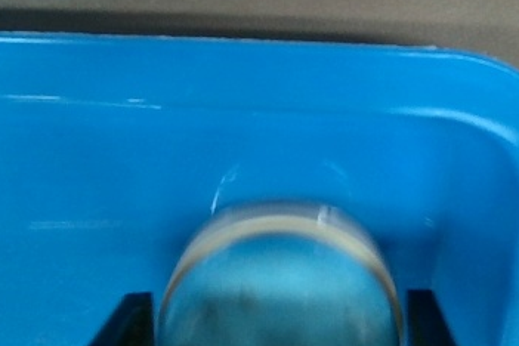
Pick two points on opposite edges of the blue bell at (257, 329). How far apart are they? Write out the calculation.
Actual span ~ 5.9 cm
Edges: (157, 329), (404, 329)
Span in pixels = 404 - 157 = 247 px
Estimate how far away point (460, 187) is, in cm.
14.9
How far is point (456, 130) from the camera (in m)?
0.142
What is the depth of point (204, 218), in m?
0.156
